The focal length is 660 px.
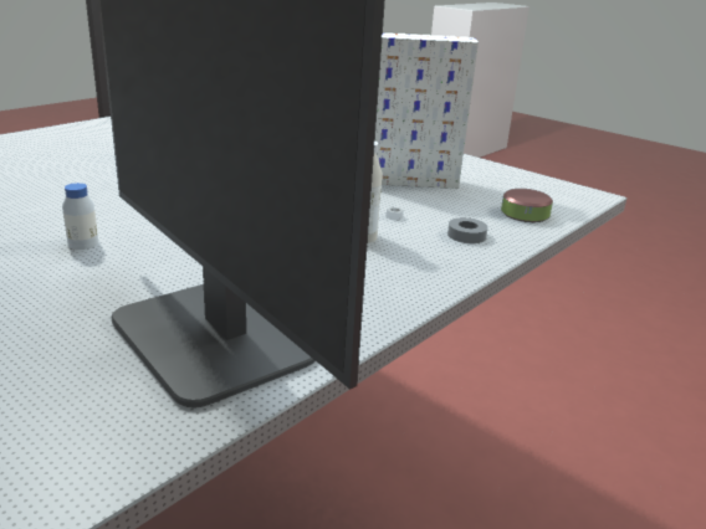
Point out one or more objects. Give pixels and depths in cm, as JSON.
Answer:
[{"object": "bottle", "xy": [80, 217], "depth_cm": 93.0}, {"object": "can", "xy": [526, 205], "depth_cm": 112.5}, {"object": "monitor", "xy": [246, 160], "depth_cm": 58.8}]

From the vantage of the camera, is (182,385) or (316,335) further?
(182,385)

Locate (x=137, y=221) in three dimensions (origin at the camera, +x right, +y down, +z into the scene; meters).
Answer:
(-0.346, -0.069, 1.052)

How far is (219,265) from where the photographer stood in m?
0.69

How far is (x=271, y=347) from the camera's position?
73.5 centimetres

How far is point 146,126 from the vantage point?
75.9cm

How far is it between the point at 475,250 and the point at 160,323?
1.626 feet

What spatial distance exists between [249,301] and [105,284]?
1.001ft

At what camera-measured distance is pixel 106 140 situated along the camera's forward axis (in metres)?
1.44

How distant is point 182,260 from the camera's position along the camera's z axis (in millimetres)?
938

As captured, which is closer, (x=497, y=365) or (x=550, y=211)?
(x=550, y=211)

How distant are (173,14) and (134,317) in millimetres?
345

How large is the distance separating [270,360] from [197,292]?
0.18m

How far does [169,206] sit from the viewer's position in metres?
0.76

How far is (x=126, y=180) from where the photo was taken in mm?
859

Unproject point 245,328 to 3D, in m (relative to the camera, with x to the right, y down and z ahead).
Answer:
(-0.123, 0.073, 0.752)

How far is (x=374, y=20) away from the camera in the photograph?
41.6 cm

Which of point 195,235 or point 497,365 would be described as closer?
point 195,235
